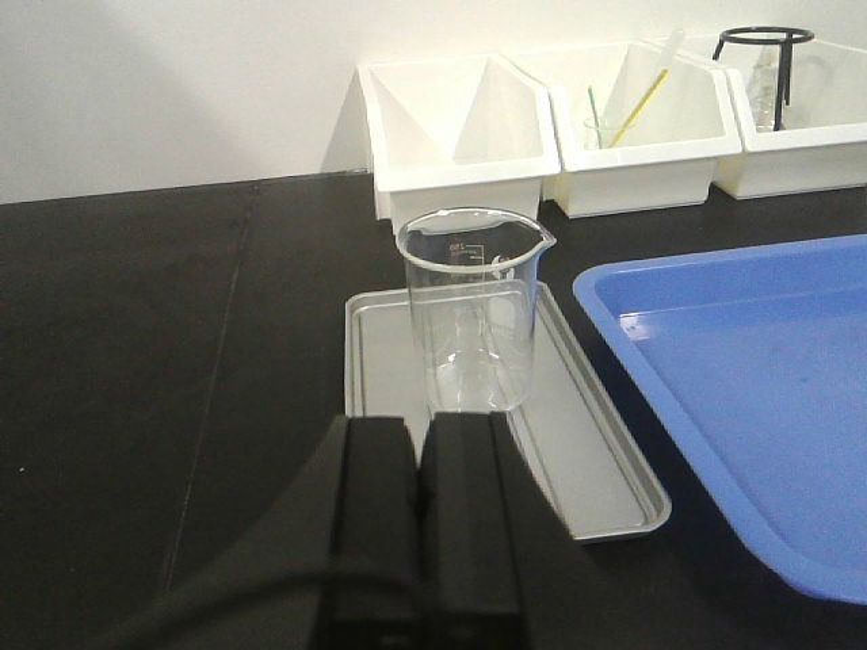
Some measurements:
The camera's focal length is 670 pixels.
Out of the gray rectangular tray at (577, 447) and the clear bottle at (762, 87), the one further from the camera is the clear bottle.
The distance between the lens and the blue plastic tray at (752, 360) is 39.8 centimetres.
